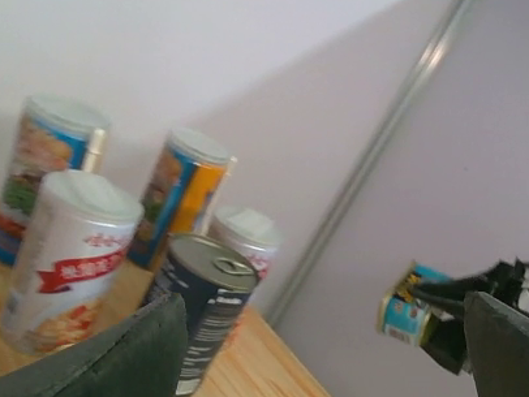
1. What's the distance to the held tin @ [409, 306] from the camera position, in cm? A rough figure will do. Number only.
54
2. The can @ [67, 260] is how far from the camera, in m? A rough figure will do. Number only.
0.34
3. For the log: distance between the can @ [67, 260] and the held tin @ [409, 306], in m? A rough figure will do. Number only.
0.34
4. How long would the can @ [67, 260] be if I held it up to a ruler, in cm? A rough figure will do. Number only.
13
